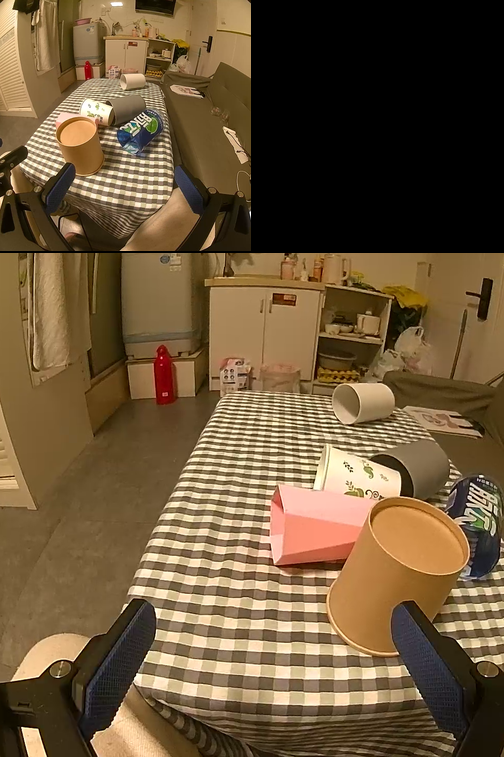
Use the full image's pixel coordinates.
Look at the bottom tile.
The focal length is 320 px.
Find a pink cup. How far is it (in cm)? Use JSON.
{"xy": [316, 530], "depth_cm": 24.4}
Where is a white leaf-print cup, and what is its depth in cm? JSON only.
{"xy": [357, 474], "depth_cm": 29.2}
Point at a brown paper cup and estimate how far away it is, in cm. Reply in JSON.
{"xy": [398, 570], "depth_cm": 16.9}
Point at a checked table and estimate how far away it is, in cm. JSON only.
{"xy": [248, 627], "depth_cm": 22.5}
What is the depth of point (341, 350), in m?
2.056
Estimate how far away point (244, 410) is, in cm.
53.9
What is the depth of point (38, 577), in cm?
80.7
